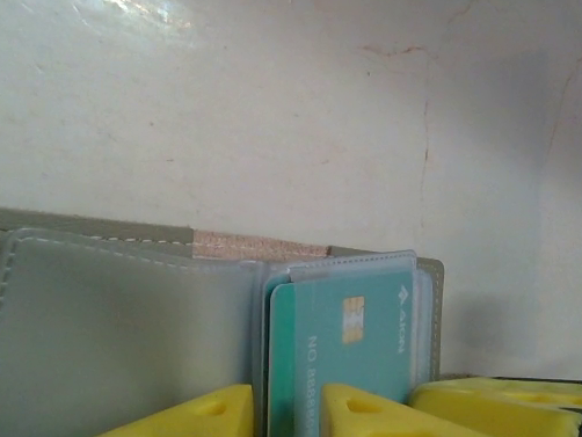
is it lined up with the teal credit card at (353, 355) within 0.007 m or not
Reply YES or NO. NO
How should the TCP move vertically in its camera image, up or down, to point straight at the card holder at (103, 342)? up
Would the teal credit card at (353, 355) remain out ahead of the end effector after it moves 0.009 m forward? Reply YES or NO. YES
